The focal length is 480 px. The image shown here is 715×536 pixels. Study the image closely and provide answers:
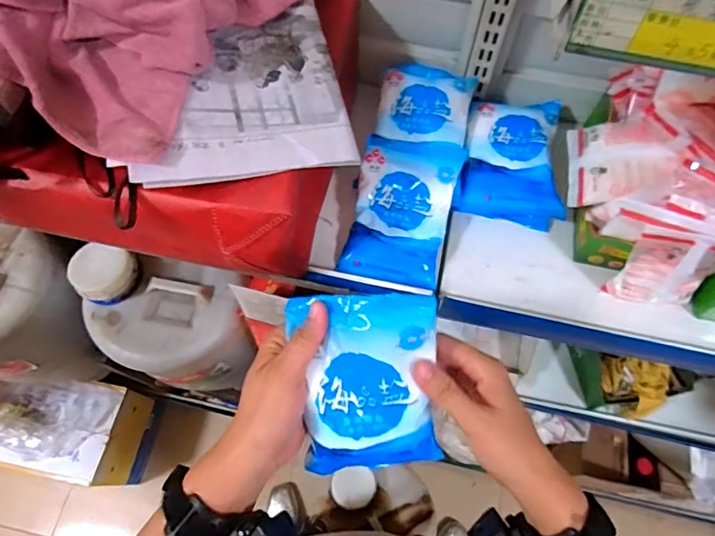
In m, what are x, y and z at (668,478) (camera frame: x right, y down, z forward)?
(0.644, 0.437, 0.981)

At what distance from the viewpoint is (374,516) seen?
1.020 meters

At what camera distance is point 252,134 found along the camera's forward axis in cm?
44.0

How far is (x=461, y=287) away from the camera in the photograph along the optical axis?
0.546 m

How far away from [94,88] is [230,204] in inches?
5.77

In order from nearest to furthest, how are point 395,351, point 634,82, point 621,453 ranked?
1. point 395,351
2. point 634,82
3. point 621,453

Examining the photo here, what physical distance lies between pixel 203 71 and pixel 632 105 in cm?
46.0

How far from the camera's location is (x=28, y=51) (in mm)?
416

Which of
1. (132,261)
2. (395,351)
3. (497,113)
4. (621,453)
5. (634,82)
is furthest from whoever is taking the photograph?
(621,453)

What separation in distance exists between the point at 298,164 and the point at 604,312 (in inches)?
14.55

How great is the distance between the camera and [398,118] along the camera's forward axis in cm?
56.8

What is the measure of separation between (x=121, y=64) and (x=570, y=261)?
0.505 meters

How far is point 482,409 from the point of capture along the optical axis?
0.340m

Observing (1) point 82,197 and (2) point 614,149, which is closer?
(1) point 82,197

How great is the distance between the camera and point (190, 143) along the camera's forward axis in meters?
0.419

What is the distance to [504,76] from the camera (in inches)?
24.16

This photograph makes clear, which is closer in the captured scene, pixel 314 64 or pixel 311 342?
pixel 311 342

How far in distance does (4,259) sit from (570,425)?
110.6 cm

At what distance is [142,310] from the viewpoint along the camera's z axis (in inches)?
31.19

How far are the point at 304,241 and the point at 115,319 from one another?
0.431 meters

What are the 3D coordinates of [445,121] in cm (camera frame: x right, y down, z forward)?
(10.4, -17.2, 56.4)

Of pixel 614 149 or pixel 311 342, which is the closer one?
pixel 311 342

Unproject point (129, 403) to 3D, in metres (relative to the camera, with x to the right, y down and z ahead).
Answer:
(-0.583, 0.347, 1.253)
